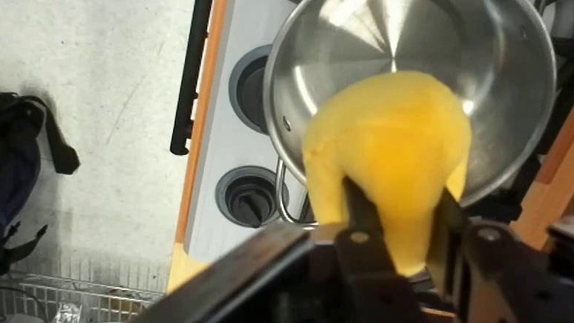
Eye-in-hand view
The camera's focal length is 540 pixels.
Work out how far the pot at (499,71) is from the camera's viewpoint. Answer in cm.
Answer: 24.8cm.
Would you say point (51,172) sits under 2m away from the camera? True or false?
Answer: True.
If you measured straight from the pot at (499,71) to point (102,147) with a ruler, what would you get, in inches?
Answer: 41.4in.
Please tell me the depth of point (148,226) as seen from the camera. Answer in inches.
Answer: 50.6in.
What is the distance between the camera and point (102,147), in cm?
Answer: 117.8cm.
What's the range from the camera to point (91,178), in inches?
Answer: 48.0in.
